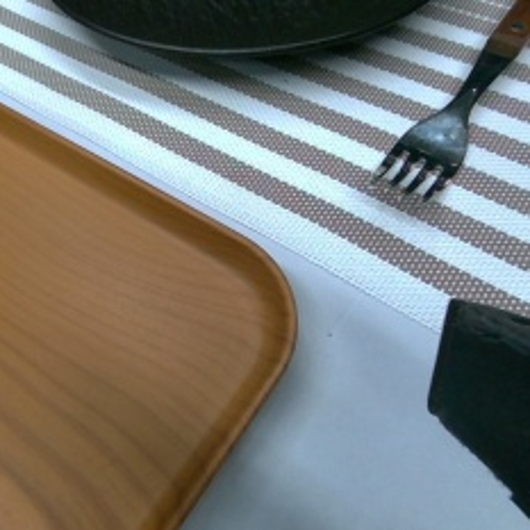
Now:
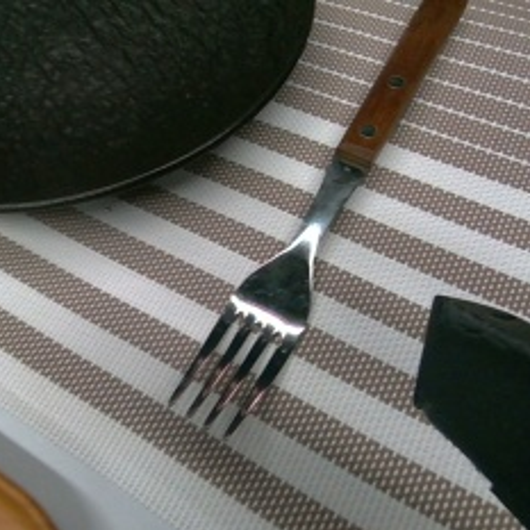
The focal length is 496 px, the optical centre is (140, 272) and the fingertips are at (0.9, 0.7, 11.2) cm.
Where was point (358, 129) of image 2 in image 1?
[509, 23]
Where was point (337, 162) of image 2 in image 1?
[486, 53]
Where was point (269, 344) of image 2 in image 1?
[430, 175]
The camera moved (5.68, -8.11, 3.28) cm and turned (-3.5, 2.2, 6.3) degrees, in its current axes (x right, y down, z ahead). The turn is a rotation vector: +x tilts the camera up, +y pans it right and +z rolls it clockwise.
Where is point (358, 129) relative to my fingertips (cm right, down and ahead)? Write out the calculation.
In image 1: (509, 23)
Lens distortion: small
Corrected for the turn = (509, 23) rotated by (3.5, -2.2, -6.3) degrees = (461, -48)
Parallax in y = -48 - 129 = -177 px
Pixels from centre = -48 - 272 = -320 px
Depth = (focal length · move down - pixels from centre · move ahead) / parallax = (496 · (-8.11) - (-320) · 3.28) / (-177) = (-4022.56 - (-1049.6)) / (-177) = -2972.96 / (-177) = 16.8 cm
Right of the camera = (x - centre x) · depth / focal length = (358 - 140) · 16.8 / 496 = 7.4 cm
Down from the camera = (y - centre y) · depth / focal length = (129 - 272) · 16.8 / 496 = -4.8 cm
Offset = (right, down, depth) - fingertips = (7.4, -4.8, 16.8) - (0.9, 0.7, 11.2) = (6.5, -5.5, 5.6) cm
Would the fingertips close on that exact spot? no
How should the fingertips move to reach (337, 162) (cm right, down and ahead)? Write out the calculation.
In image 1: (486, 53)
Lens distortion: small
Corrected for the turn = (486, 53) rotated by (3.5, -2.2, -6.3) degrees = (441, -15)
Parallax in y = -15 - 162 = -177 px
Pixels from centre = -15 - 272 = -287 px
Depth = (focal length · move down - pixels from centre · move ahead) / parallax = (496 · (-8.11) - (-287) · 3.28) / (-177) = (-4022.56 - (-941.36)) / (-177) = -3081.2 / (-177) = 17.4 cm
Right of the camera = (x - centre x) · depth / focal length = (337 - 140) · 17.4 / 496 = 6.9 cm
Down from the camera = (y - centre y) · depth / focal length = (162 - 272) · 17.4 / 496 = -3.9 cm
Offset = (right, down, depth) - fingertips = (6.9, -3.9, 17.4) - (0.9, 0.7, 11.2) = (6.0, -4.6, 6.2) cm
Would the fingertips close on that exact spot? no
